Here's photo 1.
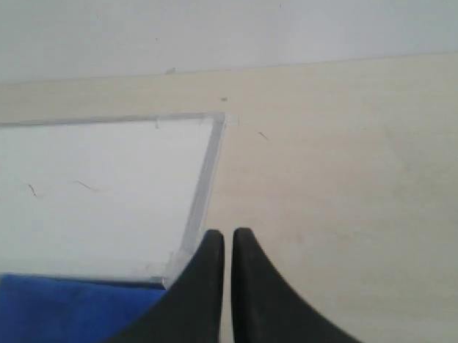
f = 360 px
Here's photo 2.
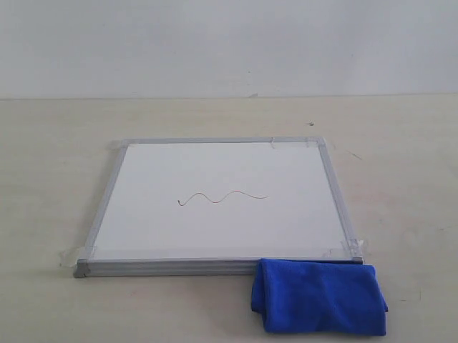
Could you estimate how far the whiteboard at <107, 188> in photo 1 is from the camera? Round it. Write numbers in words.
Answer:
forty-four centimetres
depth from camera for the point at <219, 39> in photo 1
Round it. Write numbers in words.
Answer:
sixty-four centimetres
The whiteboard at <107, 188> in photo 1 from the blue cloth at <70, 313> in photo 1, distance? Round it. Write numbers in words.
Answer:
nineteen centimetres
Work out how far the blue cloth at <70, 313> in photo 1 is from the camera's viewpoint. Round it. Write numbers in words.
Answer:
twenty-eight centimetres
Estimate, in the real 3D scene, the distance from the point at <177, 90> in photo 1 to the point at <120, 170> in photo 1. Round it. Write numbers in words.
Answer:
twenty-two centimetres
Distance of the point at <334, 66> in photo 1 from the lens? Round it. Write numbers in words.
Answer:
sixty-three centimetres
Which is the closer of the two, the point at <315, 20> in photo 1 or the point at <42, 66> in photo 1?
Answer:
the point at <315, 20> in photo 1
